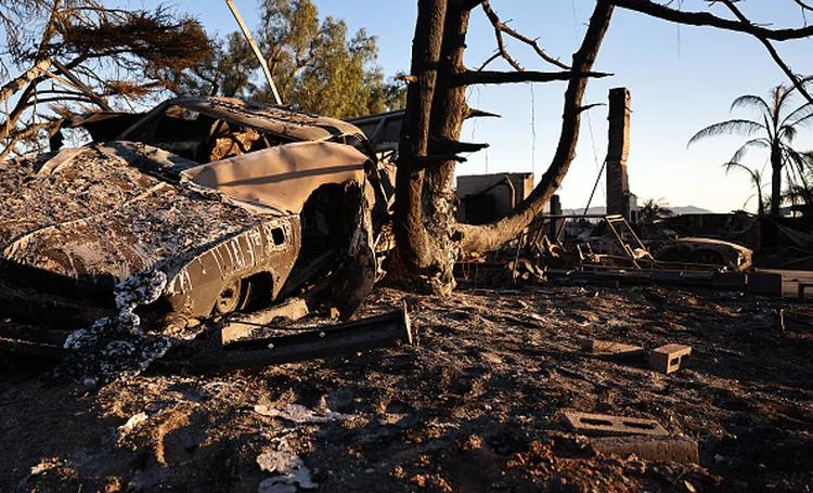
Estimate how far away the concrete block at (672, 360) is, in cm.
459.0
